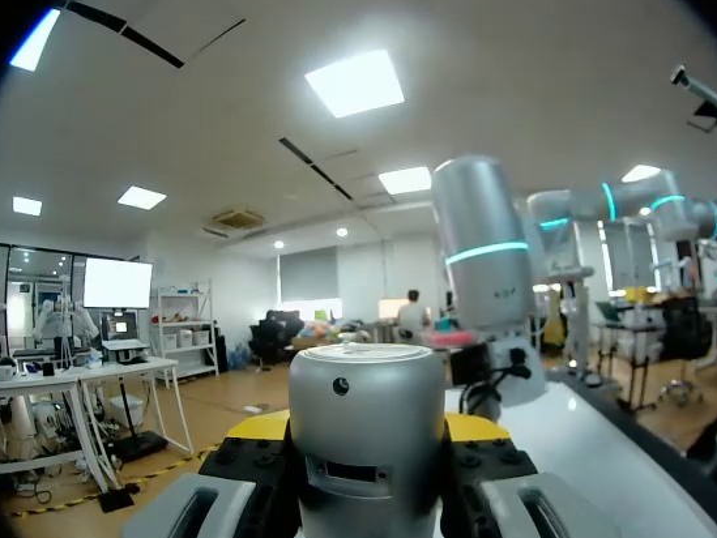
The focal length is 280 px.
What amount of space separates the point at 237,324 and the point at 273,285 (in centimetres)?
124.8

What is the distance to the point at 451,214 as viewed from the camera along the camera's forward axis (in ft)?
0.93

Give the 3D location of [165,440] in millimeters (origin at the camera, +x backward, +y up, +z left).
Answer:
(-1484, -1307, 1585)

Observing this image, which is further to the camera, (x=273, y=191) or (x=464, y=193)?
(x=273, y=191)

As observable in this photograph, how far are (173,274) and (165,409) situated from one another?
258.5 centimetres

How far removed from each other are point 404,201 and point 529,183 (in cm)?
192.0

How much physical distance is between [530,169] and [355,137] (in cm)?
224.8

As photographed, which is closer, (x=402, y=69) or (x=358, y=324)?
(x=402, y=69)

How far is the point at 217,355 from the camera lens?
14.814 feet

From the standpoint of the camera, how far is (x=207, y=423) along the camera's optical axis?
2.09 metres

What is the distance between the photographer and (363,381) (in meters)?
0.07

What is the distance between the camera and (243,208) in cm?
379.2

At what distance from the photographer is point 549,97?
63.53 inches

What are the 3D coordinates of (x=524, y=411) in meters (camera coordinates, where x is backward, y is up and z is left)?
(-0.466, -0.306, -0.362)

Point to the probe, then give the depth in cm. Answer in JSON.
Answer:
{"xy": [367, 457], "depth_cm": 6.3}

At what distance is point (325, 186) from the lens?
136.51 inches

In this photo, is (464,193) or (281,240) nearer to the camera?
(464,193)

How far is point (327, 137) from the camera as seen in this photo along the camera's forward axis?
2464 millimetres
